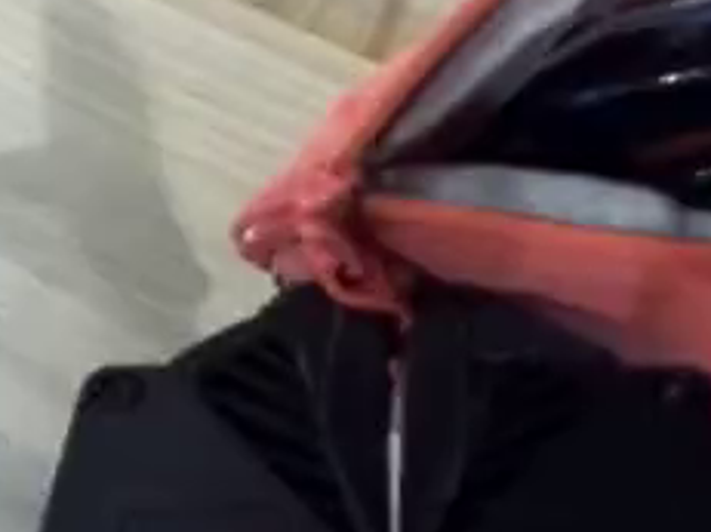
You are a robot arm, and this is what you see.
Seen from the camera, point (x=81, y=232) lies at a depth of 30.6 cm.
Seen from the camera, point (x=60, y=81) lies at a depth of 30.5 cm.
Seen from the camera, point (x=306, y=93) lies at a depth of 28.1 cm.
Seen from the camera, point (x=204, y=47) lies at a depth of 29.0 cm.
Seen from the camera, point (x=7, y=370) lies at a depth of 31.6 cm.
Seen from the camera, point (x=20, y=26) lies at a depth of 30.8 cm.
In camera coordinates, point (x=4, y=484) has a depth of 31.9 cm.
